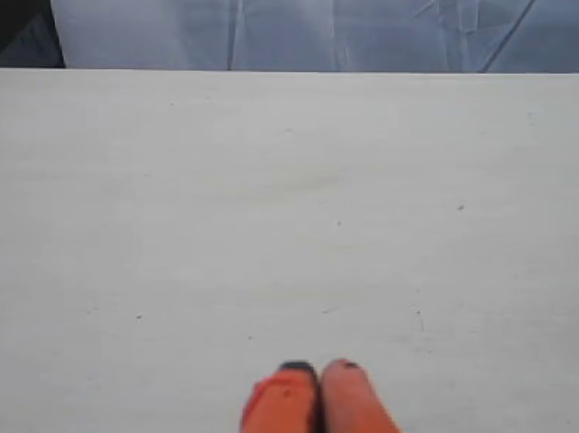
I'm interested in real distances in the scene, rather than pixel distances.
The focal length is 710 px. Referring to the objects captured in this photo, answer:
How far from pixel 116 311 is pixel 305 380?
314 millimetres

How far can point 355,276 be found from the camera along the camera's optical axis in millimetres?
421

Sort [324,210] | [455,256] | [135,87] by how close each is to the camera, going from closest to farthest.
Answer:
[455,256] → [324,210] → [135,87]

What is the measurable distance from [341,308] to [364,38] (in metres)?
0.477

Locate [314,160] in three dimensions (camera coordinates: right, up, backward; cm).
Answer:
(1.9, 4.2, -53.9)

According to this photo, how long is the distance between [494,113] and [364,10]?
0.248 metres

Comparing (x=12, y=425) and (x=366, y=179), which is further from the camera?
(x=366, y=179)

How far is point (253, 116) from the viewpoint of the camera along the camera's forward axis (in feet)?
1.985

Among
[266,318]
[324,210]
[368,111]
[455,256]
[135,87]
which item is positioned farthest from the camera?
[135,87]

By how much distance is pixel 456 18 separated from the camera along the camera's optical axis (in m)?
0.779

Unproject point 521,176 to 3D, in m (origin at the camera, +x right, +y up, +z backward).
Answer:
(0.169, 0.029, -0.511)

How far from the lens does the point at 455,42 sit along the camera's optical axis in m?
0.792

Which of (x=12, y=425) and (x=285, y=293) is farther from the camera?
(x=285, y=293)

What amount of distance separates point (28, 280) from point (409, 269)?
22.7cm

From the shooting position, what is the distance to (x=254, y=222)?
0.472m

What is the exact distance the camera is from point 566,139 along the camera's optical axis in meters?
0.556

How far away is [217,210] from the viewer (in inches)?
19.14

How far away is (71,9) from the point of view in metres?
0.801

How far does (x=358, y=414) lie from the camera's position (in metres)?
0.096

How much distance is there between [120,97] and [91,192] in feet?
0.527

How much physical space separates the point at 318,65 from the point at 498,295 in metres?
0.477

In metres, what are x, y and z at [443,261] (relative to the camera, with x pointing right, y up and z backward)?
(0.094, -0.028, -0.430)
